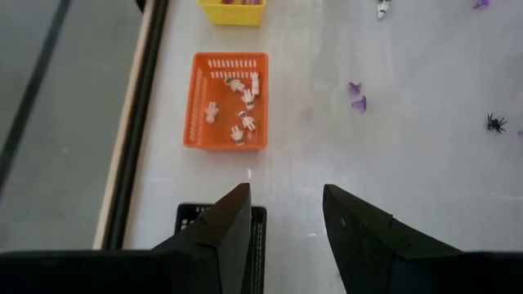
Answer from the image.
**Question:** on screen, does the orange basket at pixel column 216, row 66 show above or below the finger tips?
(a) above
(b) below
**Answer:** (a)

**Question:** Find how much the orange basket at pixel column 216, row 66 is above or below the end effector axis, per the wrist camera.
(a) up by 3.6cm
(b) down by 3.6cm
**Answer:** (a)

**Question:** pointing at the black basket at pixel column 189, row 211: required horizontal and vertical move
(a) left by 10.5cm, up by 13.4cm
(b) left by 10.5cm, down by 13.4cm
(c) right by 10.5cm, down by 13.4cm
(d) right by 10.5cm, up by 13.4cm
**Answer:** (b)

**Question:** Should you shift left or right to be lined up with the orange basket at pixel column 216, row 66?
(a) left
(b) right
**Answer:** (a)

